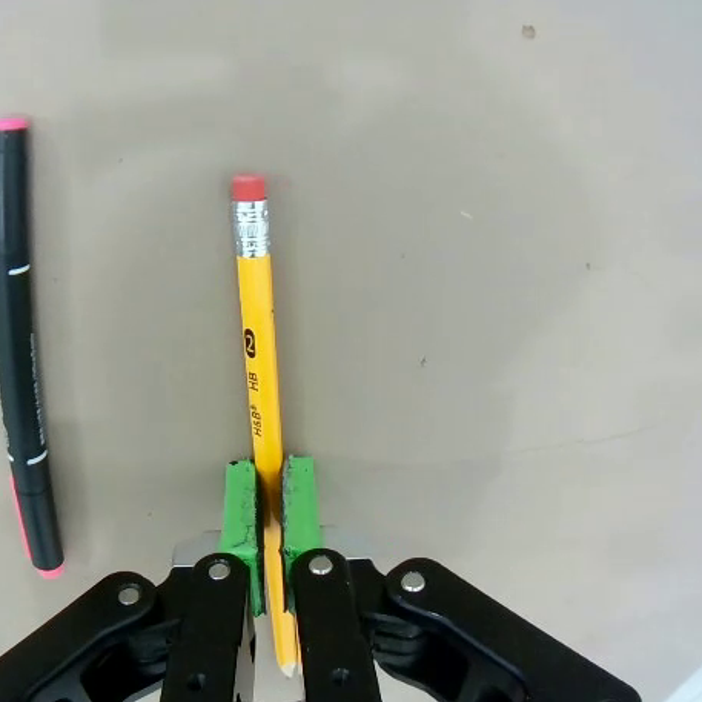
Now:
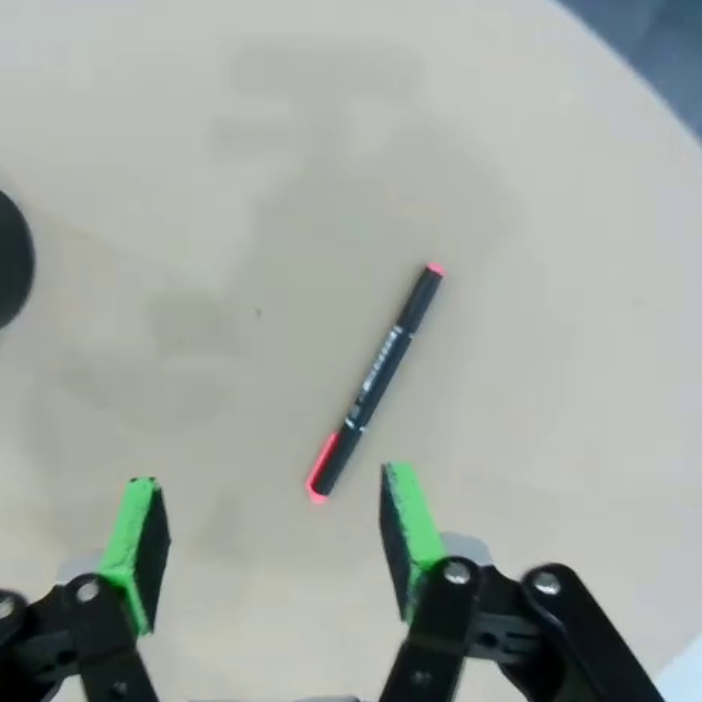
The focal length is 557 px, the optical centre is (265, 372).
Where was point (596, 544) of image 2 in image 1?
[609, 511]
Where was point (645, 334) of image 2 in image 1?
[582, 93]
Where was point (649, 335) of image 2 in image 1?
[590, 95]
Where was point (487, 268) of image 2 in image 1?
[126, 70]
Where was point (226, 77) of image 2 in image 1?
out of view
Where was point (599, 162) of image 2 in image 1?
out of view
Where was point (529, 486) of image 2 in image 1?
[434, 463]
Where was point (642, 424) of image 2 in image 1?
[640, 285]
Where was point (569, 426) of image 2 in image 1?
[475, 332]
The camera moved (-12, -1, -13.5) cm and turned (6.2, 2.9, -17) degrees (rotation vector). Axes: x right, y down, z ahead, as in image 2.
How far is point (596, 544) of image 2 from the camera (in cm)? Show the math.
Match in image 1: (609, 511)
Lens distortion: too large to triangulate
Depth by eye ≈ 30.1 cm
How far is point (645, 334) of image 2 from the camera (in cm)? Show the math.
Match in image 1: (582, 93)
Lens distortion: too large to triangulate
Depth by eye ≈ 25.0 cm
